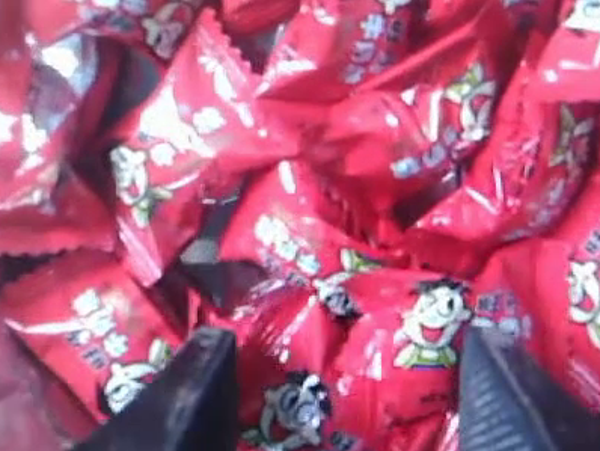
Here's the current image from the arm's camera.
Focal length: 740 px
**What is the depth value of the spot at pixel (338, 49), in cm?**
Roughly 11.5 cm.

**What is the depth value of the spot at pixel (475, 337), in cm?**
Roughly 11.1 cm.

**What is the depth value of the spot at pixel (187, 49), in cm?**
Roughly 12.4 cm.

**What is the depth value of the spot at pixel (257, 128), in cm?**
Roughly 12.0 cm.

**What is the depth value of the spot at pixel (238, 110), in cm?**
Roughly 12.1 cm.

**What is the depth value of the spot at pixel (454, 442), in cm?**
Roughly 12.0 cm.

